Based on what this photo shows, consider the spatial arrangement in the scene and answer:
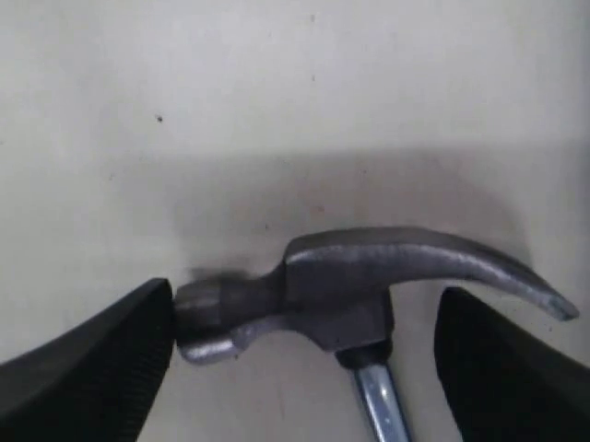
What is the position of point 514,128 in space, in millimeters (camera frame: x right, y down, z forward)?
(59, -19, 122)

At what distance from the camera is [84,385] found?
73mm

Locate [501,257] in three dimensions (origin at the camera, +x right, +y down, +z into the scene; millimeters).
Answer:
(57, 15, 126)

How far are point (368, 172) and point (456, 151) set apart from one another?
2.4cm

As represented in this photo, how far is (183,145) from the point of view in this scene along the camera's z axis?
0.13 metres

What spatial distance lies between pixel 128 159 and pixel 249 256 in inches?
1.74

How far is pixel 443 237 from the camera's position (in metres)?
0.12

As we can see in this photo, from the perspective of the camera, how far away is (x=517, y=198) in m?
0.13

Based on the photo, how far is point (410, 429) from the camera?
0.14 metres

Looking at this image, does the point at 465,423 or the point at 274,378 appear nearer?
the point at 465,423

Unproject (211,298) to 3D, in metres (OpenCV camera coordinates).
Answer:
(-0.022, 0.026, 0.121)

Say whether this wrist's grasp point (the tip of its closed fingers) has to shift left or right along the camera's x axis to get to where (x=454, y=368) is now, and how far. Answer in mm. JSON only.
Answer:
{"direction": "right", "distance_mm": 35}

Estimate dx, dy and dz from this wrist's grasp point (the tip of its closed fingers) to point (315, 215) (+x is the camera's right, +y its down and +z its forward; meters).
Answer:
(0.005, -0.030, 0.010)

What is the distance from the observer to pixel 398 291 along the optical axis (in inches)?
5.24

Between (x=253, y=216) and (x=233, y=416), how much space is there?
0.213 feet

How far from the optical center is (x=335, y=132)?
4.92 inches

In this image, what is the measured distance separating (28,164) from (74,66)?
3.1cm

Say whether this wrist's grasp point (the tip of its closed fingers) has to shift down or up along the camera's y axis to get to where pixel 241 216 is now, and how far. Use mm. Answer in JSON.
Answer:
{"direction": "up", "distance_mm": 29}

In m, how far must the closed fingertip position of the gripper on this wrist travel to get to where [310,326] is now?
0.005

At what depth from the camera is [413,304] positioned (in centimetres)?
13.3

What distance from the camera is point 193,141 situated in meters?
0.13

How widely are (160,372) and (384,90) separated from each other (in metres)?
0.09

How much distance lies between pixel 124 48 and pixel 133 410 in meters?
0.09
